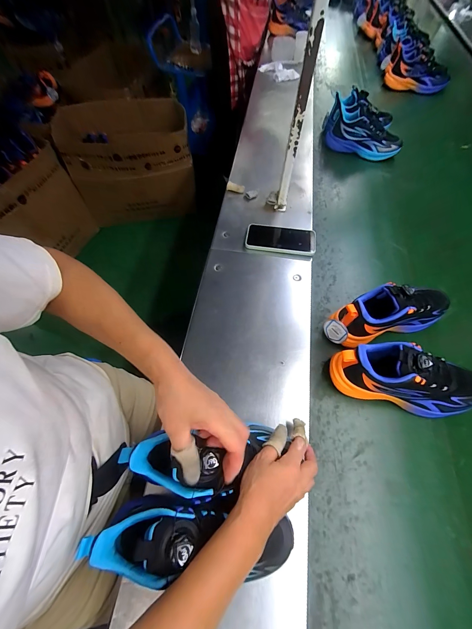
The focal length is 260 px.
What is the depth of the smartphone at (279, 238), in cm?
61.4
